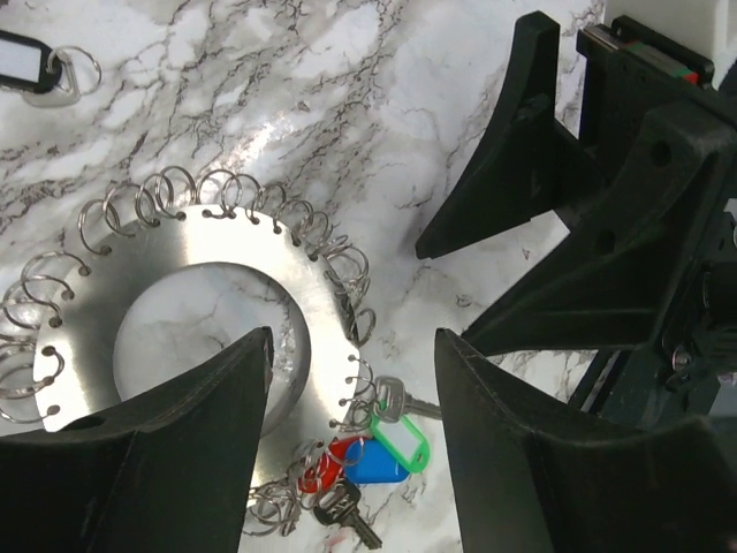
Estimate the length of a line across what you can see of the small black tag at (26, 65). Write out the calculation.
Real size ≈ 2.1 cm
Endpoints: (21, 88), (34, 39)
Size in the image = √((34 − 21)² + (88 − 39)²) = 51 px
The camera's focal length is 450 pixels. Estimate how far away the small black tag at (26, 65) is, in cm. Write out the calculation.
Depth = focal length × real size / size in the image = 450 × 2.1 / 51 = 18.5 cm
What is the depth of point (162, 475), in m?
0.071
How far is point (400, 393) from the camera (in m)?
0.260
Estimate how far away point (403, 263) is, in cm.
26.8
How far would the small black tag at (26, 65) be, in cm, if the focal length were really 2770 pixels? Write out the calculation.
Depth = focal length × real size / size in the image = 2770 × 2.1 / 51 = 114.1 cm
